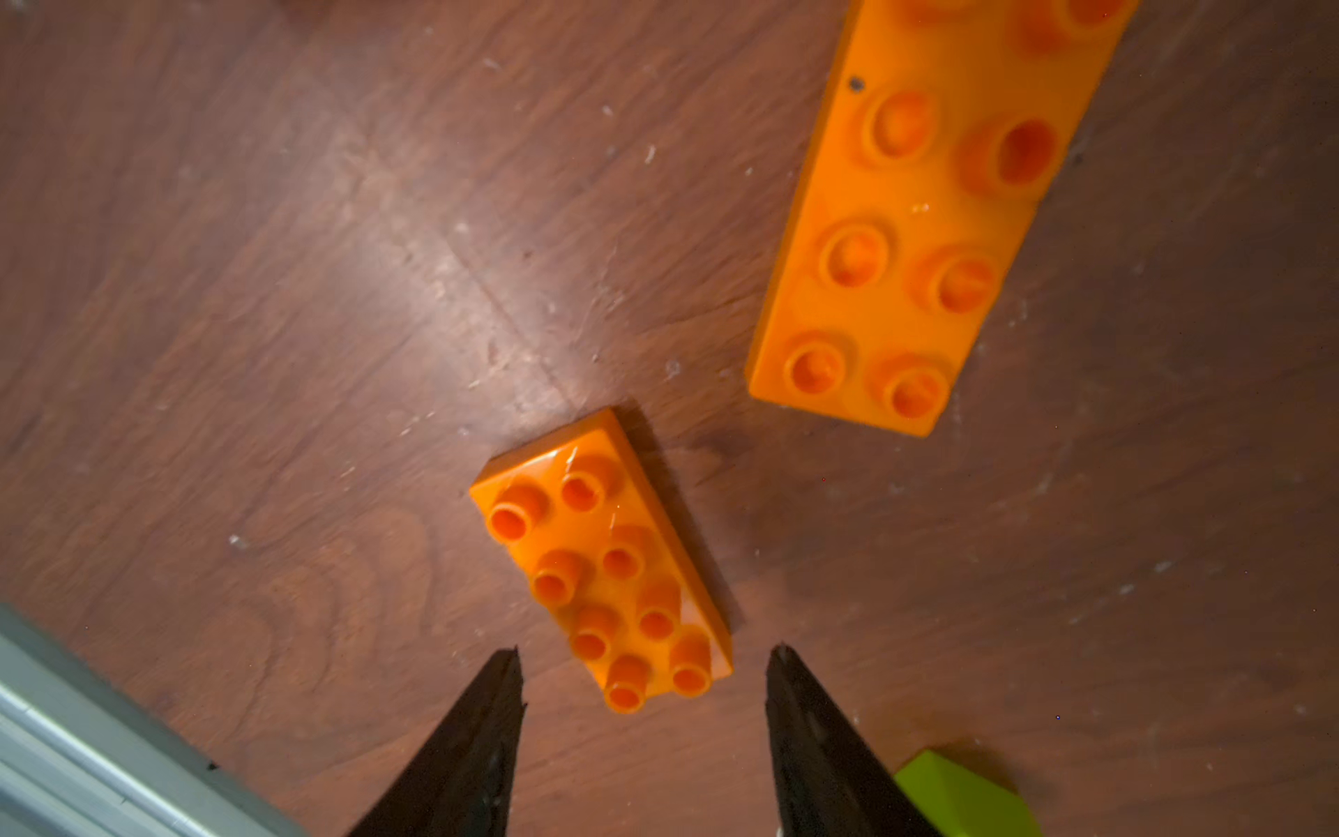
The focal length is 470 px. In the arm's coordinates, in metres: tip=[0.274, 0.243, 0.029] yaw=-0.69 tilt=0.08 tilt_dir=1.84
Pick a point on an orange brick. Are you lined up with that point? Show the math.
Orange brick: pixel (600, 558)
Going straight down, the gripper lands at: (653, 646)
Offset right in the picture ≈ -0.011 m
Offset up in the picture ≈ 0.024 m
Picture right, in the arm's axes = (cos(yaw), sin(yaw)) = (cos(-0.69), sin(-0.69)) = (0.771, -0.637)
Picture up, in the arm's axes = (-sin(yaw), cos(yaw)) = (0.637, 0.771)
Move = offset right × picture right + offset up × picture up = -0.011 × (0.771, -0.637) + 0.024 × (0.637, 0.771) = (0.007, 0.026) m
Target = tip + move = (0.274, 0.243) + (0.007, 0.026) = (0.281, 0.269) m
Length of the move = √(0.007² + 0.026²) = 0.027 m
Lined up (within 0.02 m)? 0.027 ≥ 0.02, so no
